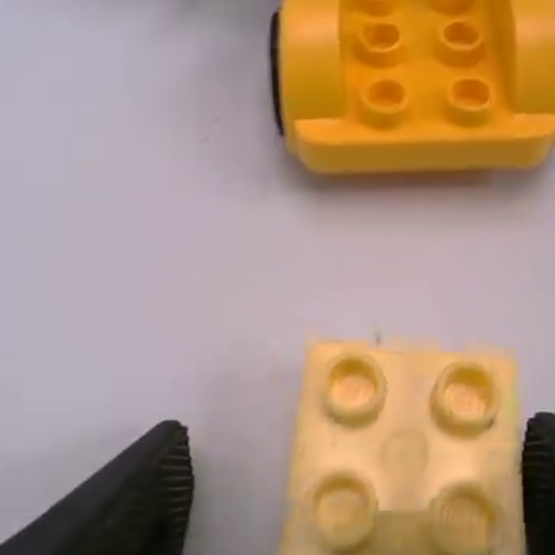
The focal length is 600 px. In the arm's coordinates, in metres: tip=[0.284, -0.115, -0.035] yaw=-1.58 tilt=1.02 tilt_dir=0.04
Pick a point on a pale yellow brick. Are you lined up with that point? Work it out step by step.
Pale yellow brick: at (404, 450)
Where the gripper would land, going straight down: (358, 451)
Error right in the picture ≈ 0.007 m
Error up in the picture ≈ -0.002 m
Picture right, in the arm's axes = (cos(yaw), sin(yaw)) = (cos(-1.58), sin(-1.58)) = (-0.009, -1.000)
Picture up, in the arm's axes = (-sin(yaw), cos(yaw)) = (1.000, -0.009)
Move = error right × picture right + error up × picture up = 0.007 × (-0.009, -1.000) + (-0.002) × (1.000, -0.009) = (-0.002, -0.007) m
Goal = tip + move = (0.284, -0.115) + (-0.002, -0.007) = (0.282, -0.122) m
Length of the move = √((-0.002)² + (-0.007)²) = 0.007 m
Lined up (within 0.02 m)? 0.007 < 0.02, so yes
